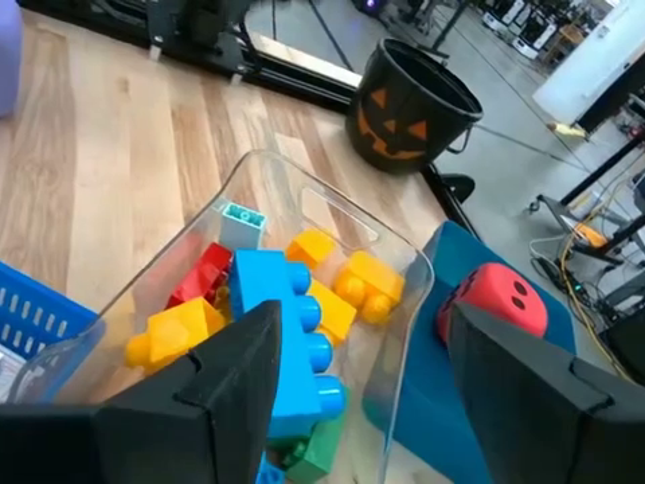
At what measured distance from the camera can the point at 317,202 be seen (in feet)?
1.694

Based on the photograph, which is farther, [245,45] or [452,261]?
[245,45]

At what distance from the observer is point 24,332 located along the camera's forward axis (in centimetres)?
24.3

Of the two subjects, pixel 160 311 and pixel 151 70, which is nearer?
pixel 160 311

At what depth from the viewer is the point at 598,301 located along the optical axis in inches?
120.10

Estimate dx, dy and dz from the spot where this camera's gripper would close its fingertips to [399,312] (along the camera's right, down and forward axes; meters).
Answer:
(0.058, 0.044, 0.279)

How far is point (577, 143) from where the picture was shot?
5.274 m

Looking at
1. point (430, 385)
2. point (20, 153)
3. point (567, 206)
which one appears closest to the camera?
point (20, 153)

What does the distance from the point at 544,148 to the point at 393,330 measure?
5266mm

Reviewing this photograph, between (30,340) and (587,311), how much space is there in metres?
3.328

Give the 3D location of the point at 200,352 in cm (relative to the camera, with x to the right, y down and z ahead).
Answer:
(-2.1, 1.9, 7.4)

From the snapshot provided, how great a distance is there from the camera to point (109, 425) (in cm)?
3.6

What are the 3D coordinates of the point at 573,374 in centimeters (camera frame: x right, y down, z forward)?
(3.9, 2.1, 6.7)

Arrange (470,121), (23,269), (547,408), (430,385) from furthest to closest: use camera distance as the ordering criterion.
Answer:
1. (470,121)
2. (430,385)
3. (23,269)
4. (547,408)

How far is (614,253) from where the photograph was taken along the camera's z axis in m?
3.364

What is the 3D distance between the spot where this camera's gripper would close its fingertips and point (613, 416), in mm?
60

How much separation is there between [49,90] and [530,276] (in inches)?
115.08

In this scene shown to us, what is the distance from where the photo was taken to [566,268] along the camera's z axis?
316.7 cm

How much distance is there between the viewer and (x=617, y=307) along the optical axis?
9.780ft

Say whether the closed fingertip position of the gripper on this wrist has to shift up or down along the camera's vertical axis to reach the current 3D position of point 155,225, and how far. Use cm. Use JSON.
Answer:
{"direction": "up", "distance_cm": 3.4}

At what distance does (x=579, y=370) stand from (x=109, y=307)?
207 millimetres

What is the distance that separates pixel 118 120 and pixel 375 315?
1.050 feet

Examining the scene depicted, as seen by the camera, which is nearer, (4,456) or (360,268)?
(4,456)

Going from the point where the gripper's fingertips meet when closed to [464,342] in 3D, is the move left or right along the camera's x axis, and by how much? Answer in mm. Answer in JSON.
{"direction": "right", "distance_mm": 20}

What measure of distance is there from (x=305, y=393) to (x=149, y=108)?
1.214ft

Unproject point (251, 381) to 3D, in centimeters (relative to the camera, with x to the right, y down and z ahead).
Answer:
(-1.3, 2.5, 7.7)

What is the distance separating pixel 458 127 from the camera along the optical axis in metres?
0.591
